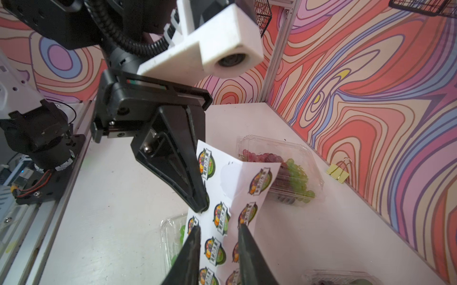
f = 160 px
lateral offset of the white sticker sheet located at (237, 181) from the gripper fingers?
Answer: The side offset from the fingertips to the white sticker sheet works out to 0.010 m right.
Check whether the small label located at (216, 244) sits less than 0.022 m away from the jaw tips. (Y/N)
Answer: N
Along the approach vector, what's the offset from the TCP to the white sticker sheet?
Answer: Along the gripper's pointing direction, the white sticker sheet lies ahead of the fingertips by 0.023 m.
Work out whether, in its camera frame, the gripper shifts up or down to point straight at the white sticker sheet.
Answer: As shown by the wrist cam, the gripper reaches the white sticker sheet in aim by moving up.
